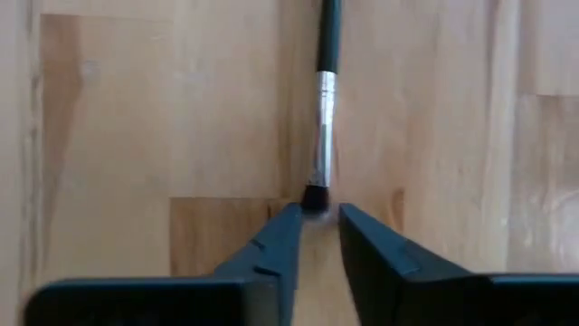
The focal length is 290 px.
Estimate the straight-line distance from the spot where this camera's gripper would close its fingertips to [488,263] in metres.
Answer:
0.067

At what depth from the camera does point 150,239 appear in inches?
3.97

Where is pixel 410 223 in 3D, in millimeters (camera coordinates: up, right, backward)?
(-22, 42, -108)

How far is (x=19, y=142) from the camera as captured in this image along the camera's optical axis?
9.6 cm

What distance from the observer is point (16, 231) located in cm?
9.7

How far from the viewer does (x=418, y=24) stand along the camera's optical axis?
0.105 metres

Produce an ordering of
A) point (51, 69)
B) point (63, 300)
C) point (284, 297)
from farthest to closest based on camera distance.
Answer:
point (51, 69)
point (284, 297)
point (63, 300)

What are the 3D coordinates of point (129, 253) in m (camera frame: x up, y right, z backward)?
(-0.031, -0.057, -0.101)

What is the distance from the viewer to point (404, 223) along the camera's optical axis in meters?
0.108

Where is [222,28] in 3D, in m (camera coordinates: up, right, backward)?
(0.045, -0.025, -0.099)

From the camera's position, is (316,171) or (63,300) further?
(316,171)

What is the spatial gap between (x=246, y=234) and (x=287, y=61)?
6.2 centimetres

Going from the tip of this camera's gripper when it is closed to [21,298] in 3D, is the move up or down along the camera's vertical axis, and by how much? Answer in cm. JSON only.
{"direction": "down", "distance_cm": 2.7}

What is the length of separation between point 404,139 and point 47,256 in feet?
0.427

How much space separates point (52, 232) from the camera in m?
0.098

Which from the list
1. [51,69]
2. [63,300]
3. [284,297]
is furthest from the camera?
[51,69]

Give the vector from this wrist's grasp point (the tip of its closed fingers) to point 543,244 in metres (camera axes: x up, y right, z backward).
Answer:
(-0.013, 0.086, -0.004)

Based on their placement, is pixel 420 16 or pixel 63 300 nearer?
pixel 63 300

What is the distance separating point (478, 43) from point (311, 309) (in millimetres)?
115

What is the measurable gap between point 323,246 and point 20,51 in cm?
12.0

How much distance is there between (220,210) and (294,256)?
0.032 meters

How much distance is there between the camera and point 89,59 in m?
0.096

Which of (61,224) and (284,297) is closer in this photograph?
(284,297)

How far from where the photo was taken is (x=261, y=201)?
10.3 centimetres

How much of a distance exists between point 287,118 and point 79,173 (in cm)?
7.2

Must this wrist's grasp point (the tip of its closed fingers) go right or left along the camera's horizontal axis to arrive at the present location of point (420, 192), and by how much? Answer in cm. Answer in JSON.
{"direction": "right", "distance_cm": 3.5}

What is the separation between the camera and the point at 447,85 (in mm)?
107
